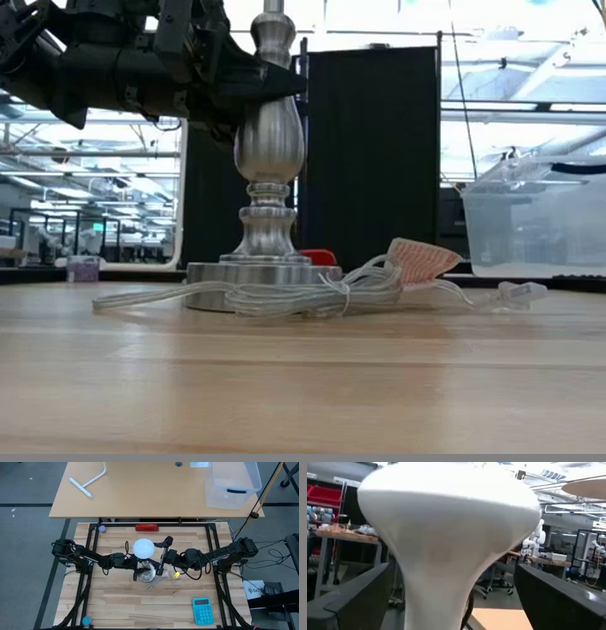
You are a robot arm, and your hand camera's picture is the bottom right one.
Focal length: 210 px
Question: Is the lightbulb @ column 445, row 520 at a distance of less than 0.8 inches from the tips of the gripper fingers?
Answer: No.

